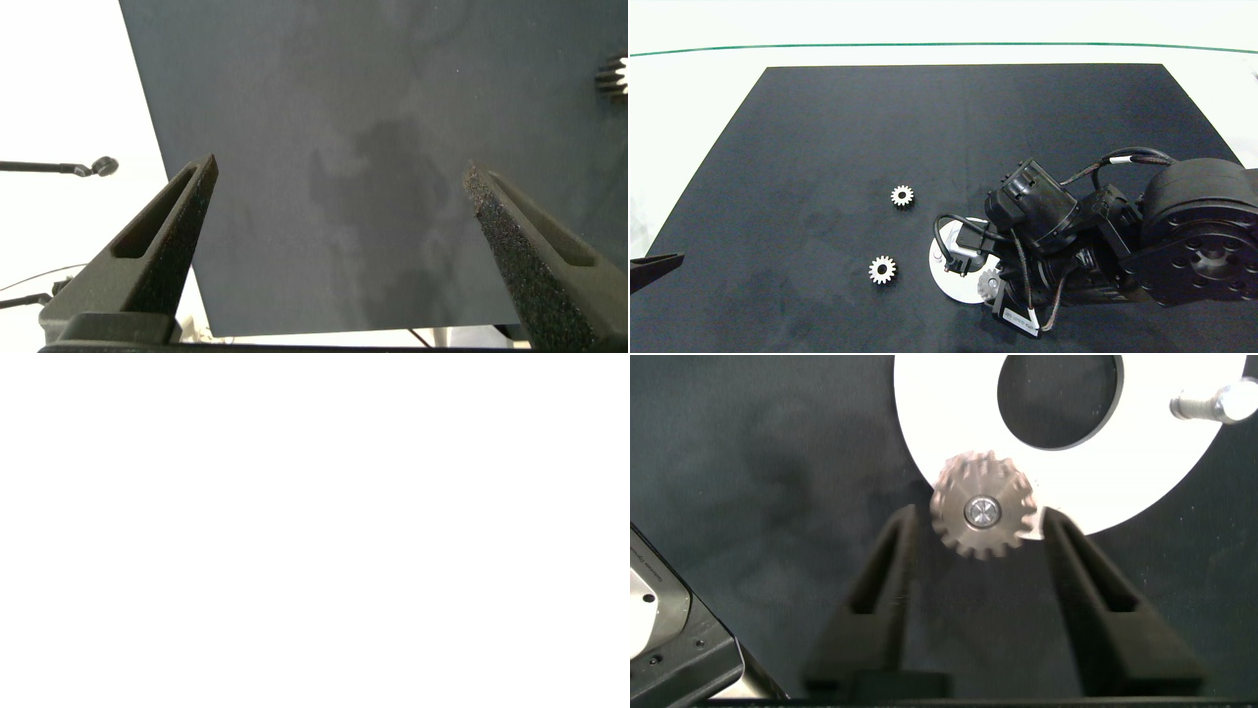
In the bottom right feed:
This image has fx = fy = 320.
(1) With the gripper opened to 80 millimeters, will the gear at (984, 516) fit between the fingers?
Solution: Yes
